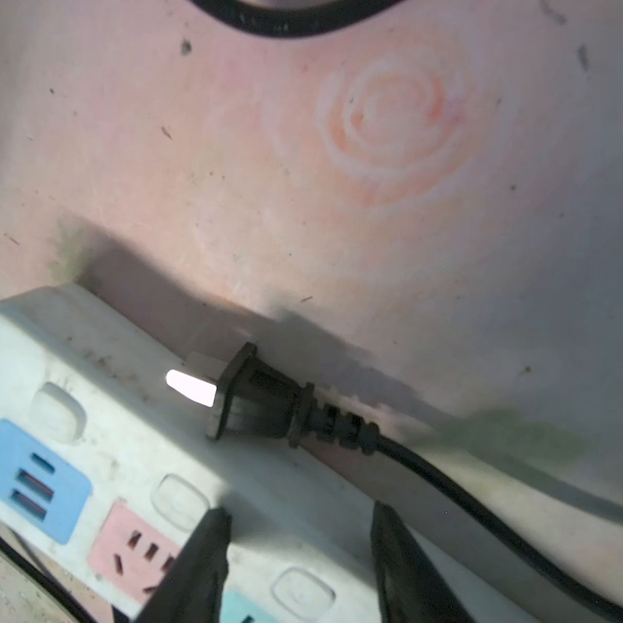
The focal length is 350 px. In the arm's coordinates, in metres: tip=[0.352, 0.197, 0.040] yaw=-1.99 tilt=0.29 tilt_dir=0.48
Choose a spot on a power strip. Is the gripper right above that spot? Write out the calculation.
Power strip: at (89, 459)
Spot straight below the gripper: (291, 521)
Gap right in the picture ≈ -0.057 m
Gap up in the picture ≈ 0.013 m
Picture right, in the arm's axes = (cos(yaw), sin(yaw)) = (cos(-1.99), sin(-1.99)) = (-0.407, -0.913)
Picture up, in the arm's axes = (-sin(yaw), cos(yaw)) = (0.913, -0.407)
Move = gap right × picture right + gap up × picture up = -0.057 × (-0.407, -0.913) + 0.013 × (0.913, -0.407) = (0.035, 0.047) m
Goal = tip + move = (0.352, 0.197) + (0.035, 0.047) = (0.387, 0.244) m
Distance to move = √(0.035² + 0.047²) = 0.059 m
Lined up (within 0.02 m)? 0.059 ≥ 0.02, so no
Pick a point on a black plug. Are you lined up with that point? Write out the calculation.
Black plug: at (262, 405)
Spot straight below the gripper: (291, 521)
Gap right in the picture ≈ -0.009 m
Gap up in the picture ≈ 0.029 m
Picture right, in the arm's axes = (cos(yaw), sin(yaw)) = (cos(-1.99), sin(-1.99)) = (-0.407, -0.913)
Picture up, in the arm's axes = (-sin(yaw), cos(yaw)) = (0.913, -0.407)
Move = gap right × picture right + gap up × picture up = -0.009 × (-0.407, -0.913) + 0.029 × (0.913, -0.407) = (0.030, -0.004) m
Goal = tip + move = (0.352, 0.197) + (0.030, -0.004) = (0.382, 0.193) m
Distance to move = √(0.030² + (-0.004)²) = 0.030 m
Lined up (within 0.02 m)? 0.030 ≥ 0.02, so no
